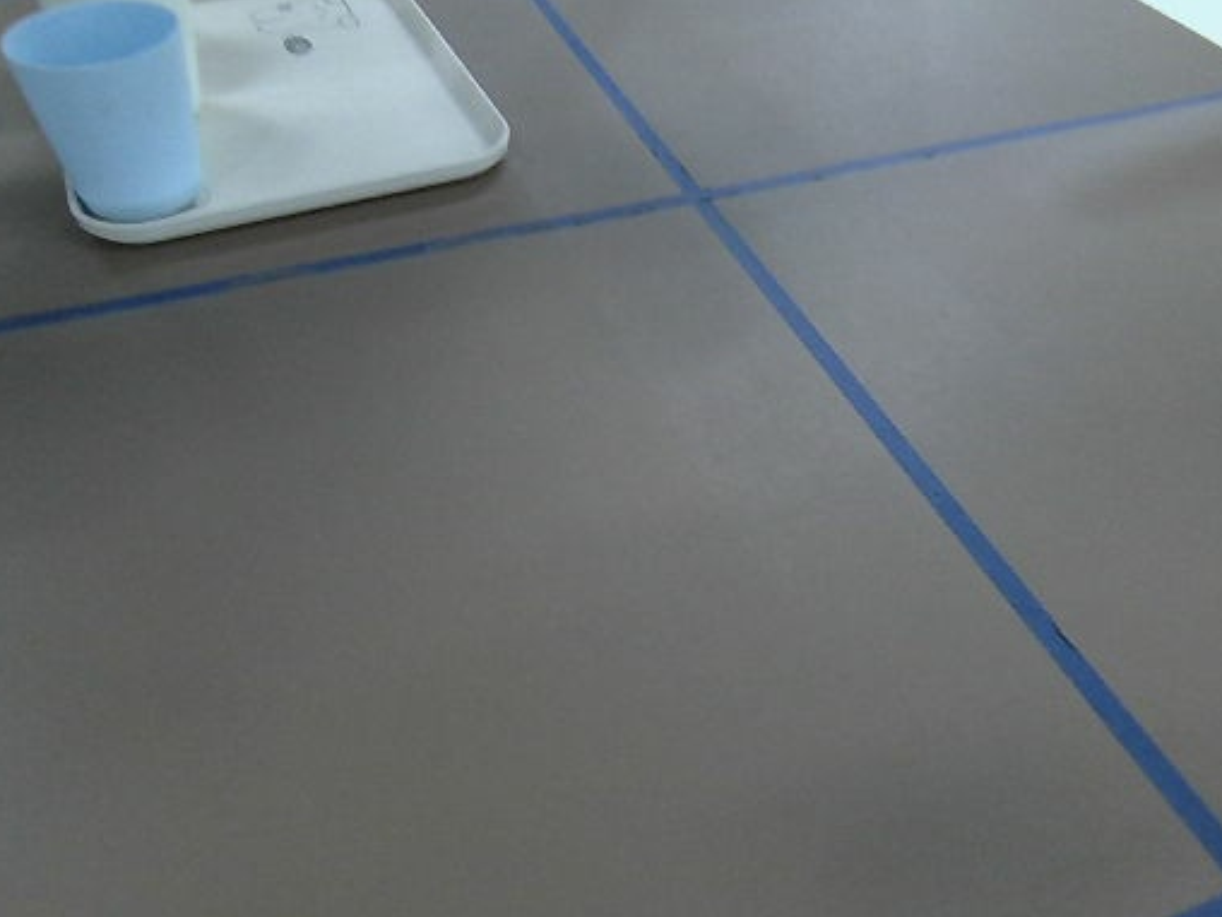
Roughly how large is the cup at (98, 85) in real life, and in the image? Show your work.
True size ≈ 10.0 cm
Edge pixels: (84, 4), (121, 220)
Size in the image = √((121 - 84)² + (220 - 4)²) = 219 px
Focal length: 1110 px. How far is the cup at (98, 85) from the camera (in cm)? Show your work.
Distance = focal length · true size / size in the image = 1110 · 10.0 / 219 = 50.7 cm
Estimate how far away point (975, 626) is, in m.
0.376
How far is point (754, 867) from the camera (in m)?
0.312
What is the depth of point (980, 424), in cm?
45.1
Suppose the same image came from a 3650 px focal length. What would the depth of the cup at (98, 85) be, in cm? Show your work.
Distance = focal length · true size / size in the image = 3650 · 10.0 / 219 = 166.7 cm
